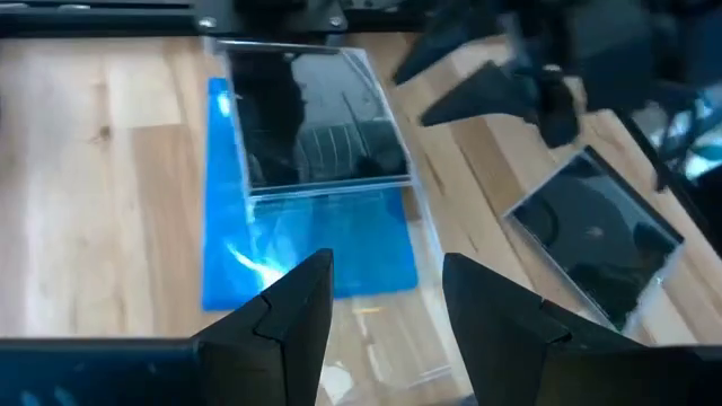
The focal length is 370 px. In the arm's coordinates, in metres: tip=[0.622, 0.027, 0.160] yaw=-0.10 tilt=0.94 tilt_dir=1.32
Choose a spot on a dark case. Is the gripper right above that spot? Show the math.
Dark case: pixel (322, 129)
Going straight down, the gripper lands at: (339, 355)
Error right in the image: about -0.022 m
Error up in the image: about 0.152 m
Image right, in the arm's axes = (cos(yaw), sin(yaw)) = (cos(-0.10), sin(-0.10)) = (0.995, -0.100)
Image up, in the arm's axes = (-sin(yaw), cos(yaw)) = (0.100, 0.995)
Move = error right * image right + error up * image up = -0.022 * (0.995, -0.100) + 0.152 * (0.100, 0.995) = (-0.007, 0.153) m
Goal = tip + move = (0.622, 0.027) + (-0.007, 0.153) = (0.615, 0.180) m
Length of the move = sqrt((-0.007)^2 + 0.153^2) = 0.153 m
Lined up (within 0.02 m)? 0.153 >= 0.02, so no
